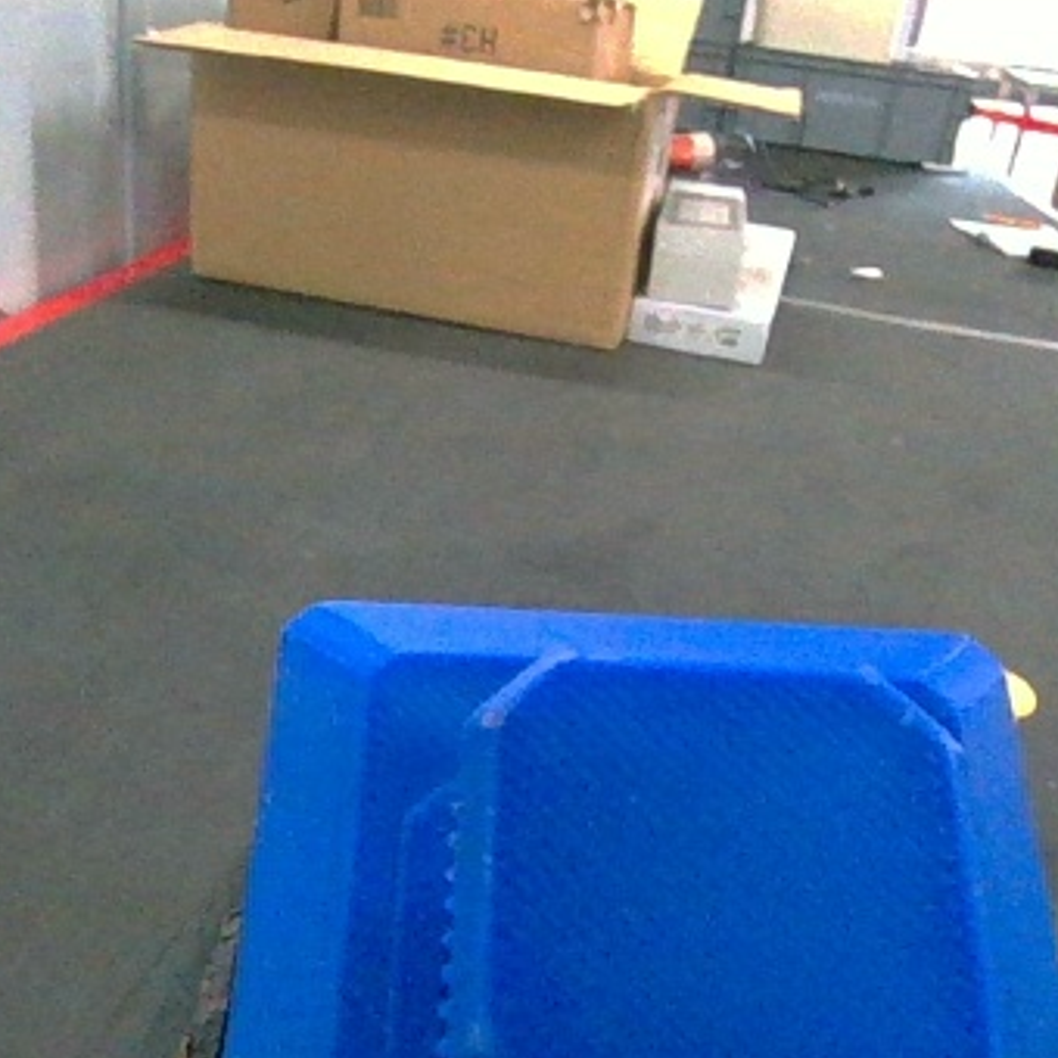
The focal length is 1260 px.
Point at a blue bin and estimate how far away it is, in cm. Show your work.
Location: (651, 1006)
Edges: (241, 964), (1056, 964)
Apparent size = 1056 - 241 = 815 px
True size: about 4.5 cm
Depth = focal length * true size / apparent size = 1260 * 4.5 / 815 = 7.0 cm
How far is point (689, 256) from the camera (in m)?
1.27
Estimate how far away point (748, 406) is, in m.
1.17
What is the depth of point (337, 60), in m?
1.13
